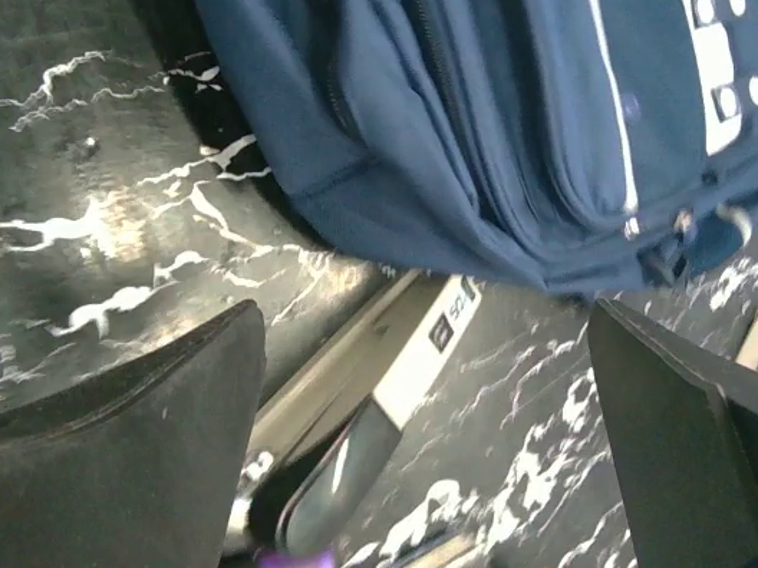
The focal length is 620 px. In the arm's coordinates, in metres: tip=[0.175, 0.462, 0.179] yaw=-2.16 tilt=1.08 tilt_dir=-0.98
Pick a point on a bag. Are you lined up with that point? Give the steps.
Bag: at (518, 52)
Where the gripper would land if it went straight down: (220, 292)
Error right in the picture: about 0.085 m
Error up in the picture: about 0.094 m
Picture right, in the arm's axes = (cos(yaw), sin(yaw)) = (cos(-2.16), sin(-2.16)) = (-0.556, -0.831)
Picture up, in the arm's axes = (-sin(yaw), cos(yaw)) = (0.831, -0.556)
Move = error right * picture right + error up * picture up = 0.085 * (-0.556, -0.831) + 0.094 * (0.831, -0.556) = (0.031, -0.123) m
New position = tip + move = (0.175, 0.462) + (0.031, -0.123) = (0.206, 0.339) m
Distance to move = sqrt(0.031^2 + (-0.123)^2) = 0.127 m
Lined up (within 0.02 m)? 0.127 >= 0.02, so no
